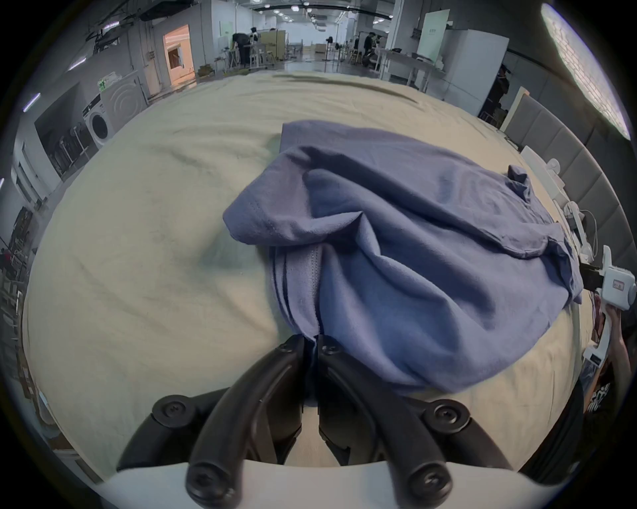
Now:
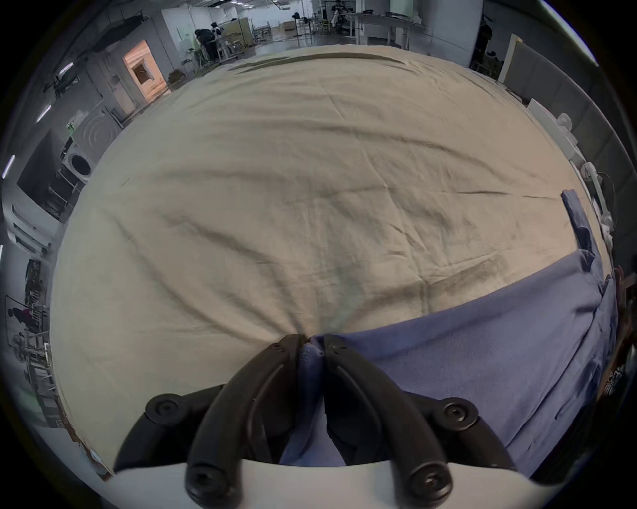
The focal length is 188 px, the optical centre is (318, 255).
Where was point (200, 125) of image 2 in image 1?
[259, 108]
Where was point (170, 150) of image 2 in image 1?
[231, 118]
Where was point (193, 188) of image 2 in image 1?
[261, 140]
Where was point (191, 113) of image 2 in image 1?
[246, 99]
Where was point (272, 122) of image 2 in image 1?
[321, 119]
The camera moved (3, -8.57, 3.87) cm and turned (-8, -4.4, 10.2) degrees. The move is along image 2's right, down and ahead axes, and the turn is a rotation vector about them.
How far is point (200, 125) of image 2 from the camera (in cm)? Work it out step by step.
Match in image 1: (259, 108)
Lens distortion: too large to triangulate
Depth by eye ≈ 17.8 cm
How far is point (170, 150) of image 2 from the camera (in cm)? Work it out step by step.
Match in image 1: (231, 118)
Lens distortion: too large to triangulate
Depth by eye ≈ 16.6 cm
